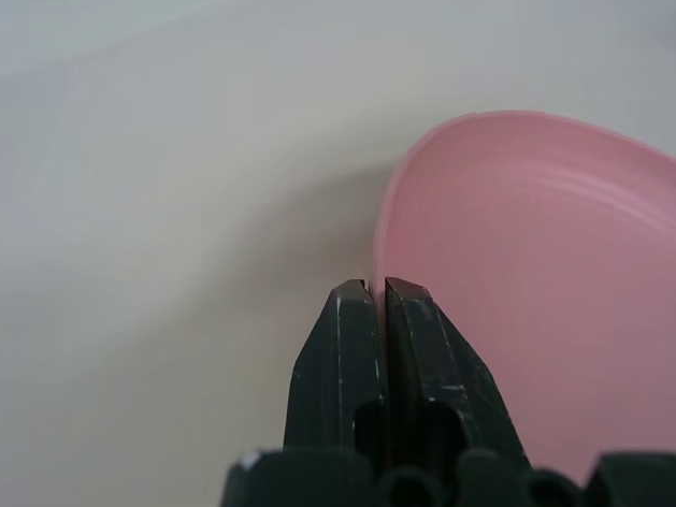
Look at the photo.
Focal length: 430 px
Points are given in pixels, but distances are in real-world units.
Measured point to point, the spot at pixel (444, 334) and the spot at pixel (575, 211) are 12.9 centimetres apart.
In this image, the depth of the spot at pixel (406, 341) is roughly 7.1 centimetres.
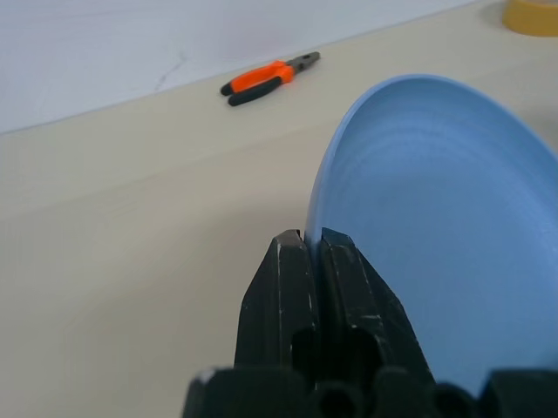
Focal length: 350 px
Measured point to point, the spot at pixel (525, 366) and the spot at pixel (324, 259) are 13.5 centimetres apart.
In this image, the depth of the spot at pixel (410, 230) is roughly 14.9 centimetres.
